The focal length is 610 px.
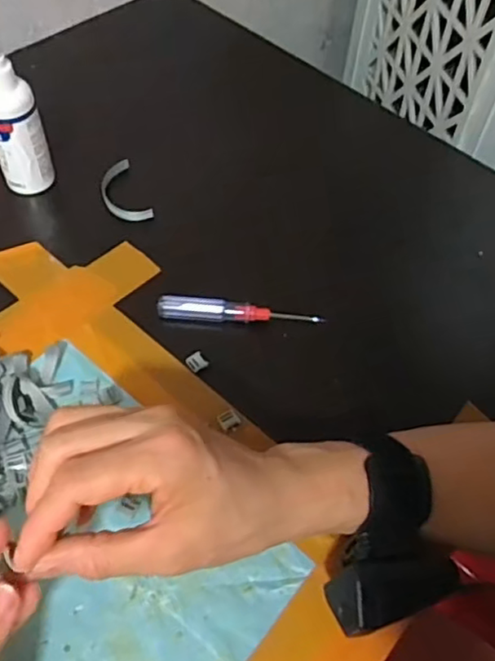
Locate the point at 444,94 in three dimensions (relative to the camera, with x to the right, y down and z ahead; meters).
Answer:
(0.251, -0.302, 0.756)

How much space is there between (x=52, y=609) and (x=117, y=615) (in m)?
0.036

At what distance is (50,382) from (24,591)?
167mm

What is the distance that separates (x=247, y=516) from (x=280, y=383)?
0.530 feet

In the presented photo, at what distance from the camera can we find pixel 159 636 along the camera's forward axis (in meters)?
0.343

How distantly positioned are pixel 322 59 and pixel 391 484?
92.8 cm

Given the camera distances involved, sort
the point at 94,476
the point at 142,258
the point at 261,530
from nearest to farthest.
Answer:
the point at 94,476 → the point at 261,530 → the point at 142,258

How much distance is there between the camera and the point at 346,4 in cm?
98.4

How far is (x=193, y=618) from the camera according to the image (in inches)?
13.70

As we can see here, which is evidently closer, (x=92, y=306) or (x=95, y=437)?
(x=95, y=437)

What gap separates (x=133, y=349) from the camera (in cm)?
43.9

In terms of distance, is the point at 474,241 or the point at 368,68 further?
the point at 368,68

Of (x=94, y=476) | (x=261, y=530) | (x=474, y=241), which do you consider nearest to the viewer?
(x=94, y=476)

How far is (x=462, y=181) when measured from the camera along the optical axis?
0.612 m

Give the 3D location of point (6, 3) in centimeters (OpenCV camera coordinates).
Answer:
(-23.6, -32.0, 59.8)

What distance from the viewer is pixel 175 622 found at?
0.347 meters

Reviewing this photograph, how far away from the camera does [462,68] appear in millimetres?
701

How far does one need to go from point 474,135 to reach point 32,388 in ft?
1.909

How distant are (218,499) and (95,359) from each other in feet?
0.616

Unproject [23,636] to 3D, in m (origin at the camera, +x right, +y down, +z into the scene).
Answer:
(-0.119, 0.163, 0.342)

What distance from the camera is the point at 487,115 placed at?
2.236ft

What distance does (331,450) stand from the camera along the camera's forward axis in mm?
335

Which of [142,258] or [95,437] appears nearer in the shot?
[95,437]
